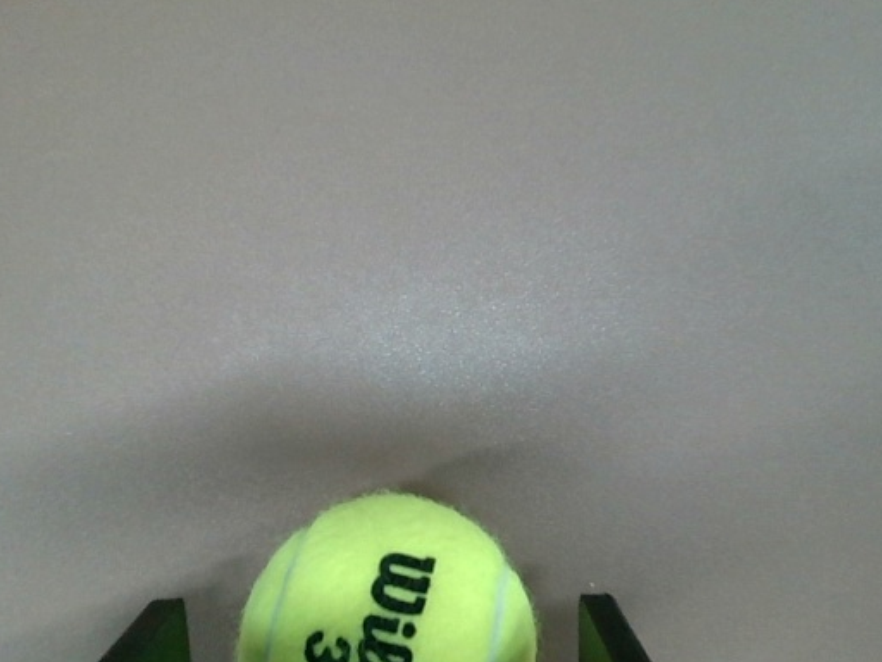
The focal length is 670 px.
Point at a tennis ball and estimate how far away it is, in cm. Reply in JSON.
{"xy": [388, 633], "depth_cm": 13.3}
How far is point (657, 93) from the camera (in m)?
0.204
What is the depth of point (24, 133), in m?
0.194
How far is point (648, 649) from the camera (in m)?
0.194
